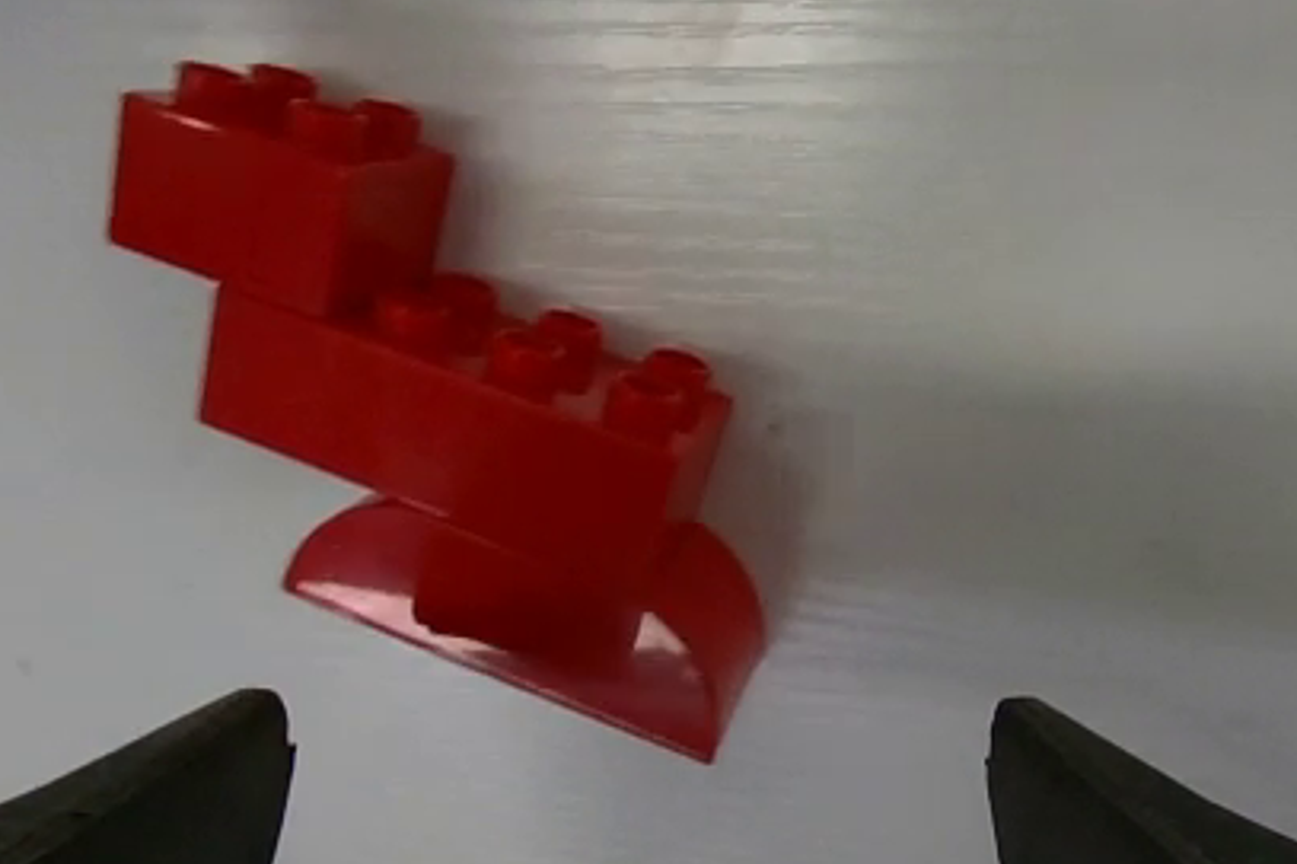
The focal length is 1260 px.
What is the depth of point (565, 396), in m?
0.16
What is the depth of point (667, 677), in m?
0.16
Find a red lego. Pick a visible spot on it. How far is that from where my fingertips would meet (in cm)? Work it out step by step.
Where the fingertips would meet: at (631, 726), depth ≈ 14.9 cm
Red lego: at (294, 199), depth ≈ 15.1 cm
Ahead = object depth − fingertip depth = 15.1 − 14.9 = 0.2 cm
Right of the fingertips ≈ -4.1 cm
Down from the fingertips ≈ -6.3 cm
Straight-line distance = √(ahead² + right² + down²) = √(0.2² + (-4.1)² + (-6.3)²) = 7.5 cm
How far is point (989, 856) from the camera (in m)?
0.19
